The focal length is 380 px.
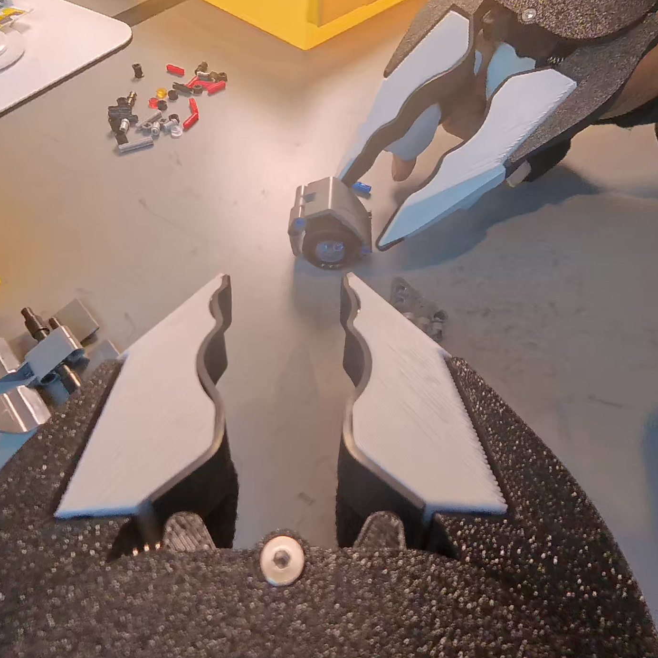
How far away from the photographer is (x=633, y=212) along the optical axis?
267 millimetres

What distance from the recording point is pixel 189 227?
0.22 m

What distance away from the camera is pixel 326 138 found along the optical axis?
0.28m

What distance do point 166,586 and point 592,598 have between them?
5.7 cm

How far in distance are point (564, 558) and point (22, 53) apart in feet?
1.47

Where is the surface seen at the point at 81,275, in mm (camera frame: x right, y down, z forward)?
(-139, -31, 198)

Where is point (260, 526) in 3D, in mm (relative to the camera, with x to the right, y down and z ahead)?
(-29, 78, 153)

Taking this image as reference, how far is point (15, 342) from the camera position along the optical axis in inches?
6.88

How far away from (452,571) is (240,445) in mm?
128

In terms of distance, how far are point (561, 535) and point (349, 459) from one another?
0.03 metres

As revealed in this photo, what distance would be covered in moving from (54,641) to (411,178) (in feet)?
0.91

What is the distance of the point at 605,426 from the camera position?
19.2 centimetres

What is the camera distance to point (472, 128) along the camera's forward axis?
23.1 centimetres

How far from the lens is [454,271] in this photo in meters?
0.23

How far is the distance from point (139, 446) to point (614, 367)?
0.23 meters

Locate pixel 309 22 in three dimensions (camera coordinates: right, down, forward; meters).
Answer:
(-0.019, -0.253, 0.305)

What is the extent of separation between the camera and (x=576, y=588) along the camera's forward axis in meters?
0.06

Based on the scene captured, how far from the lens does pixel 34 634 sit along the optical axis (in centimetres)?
4.3
